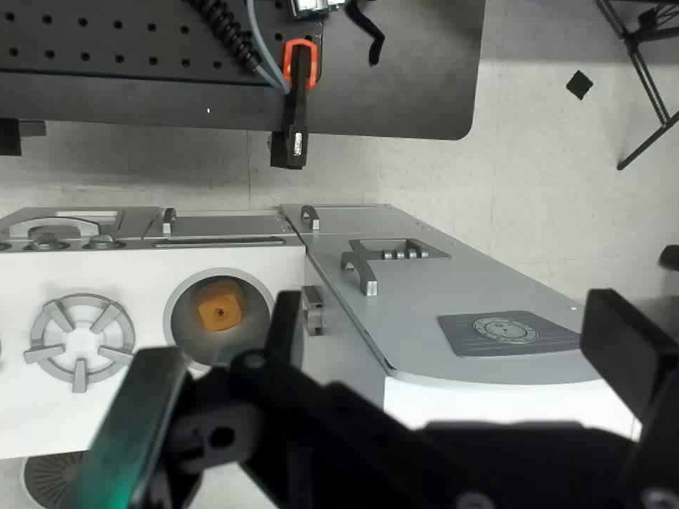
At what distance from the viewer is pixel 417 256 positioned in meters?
0.67

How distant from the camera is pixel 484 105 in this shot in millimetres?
1108

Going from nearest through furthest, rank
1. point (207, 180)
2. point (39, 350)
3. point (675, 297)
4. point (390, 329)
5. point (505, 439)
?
point (505, 439) → point (390, 329) → point (39, 350) → point (207, 180) → point (675, 297)

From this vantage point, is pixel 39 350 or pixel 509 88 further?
pixel 509 88

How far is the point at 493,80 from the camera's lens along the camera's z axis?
109.9cm

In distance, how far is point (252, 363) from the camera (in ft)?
0.37

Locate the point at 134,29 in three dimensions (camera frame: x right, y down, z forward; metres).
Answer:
(-0.159, -0.175, 0.410)

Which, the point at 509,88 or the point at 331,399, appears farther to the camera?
the point at 509,88

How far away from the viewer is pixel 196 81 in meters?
0.43

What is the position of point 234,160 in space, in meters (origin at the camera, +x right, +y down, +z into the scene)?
(-0.208, -0.188, 1.043)

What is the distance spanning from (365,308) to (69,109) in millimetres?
301

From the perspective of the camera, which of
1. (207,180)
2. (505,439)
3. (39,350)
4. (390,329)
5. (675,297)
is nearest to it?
(505,439)

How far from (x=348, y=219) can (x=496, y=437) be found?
2.729 ft

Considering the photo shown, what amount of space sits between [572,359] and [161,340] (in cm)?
56.1

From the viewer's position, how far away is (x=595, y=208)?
121.7 centimetres

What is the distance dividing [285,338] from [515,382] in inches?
11.34

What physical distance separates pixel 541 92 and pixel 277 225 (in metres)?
0.68

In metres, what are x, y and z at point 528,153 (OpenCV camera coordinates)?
(0.425, -0.227, 1.152)

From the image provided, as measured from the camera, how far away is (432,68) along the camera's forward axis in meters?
0.47

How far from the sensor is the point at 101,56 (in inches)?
16.17

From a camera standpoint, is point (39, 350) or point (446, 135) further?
point (39, 350)

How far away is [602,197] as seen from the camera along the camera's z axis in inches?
47.78

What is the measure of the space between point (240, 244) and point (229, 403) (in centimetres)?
64.2
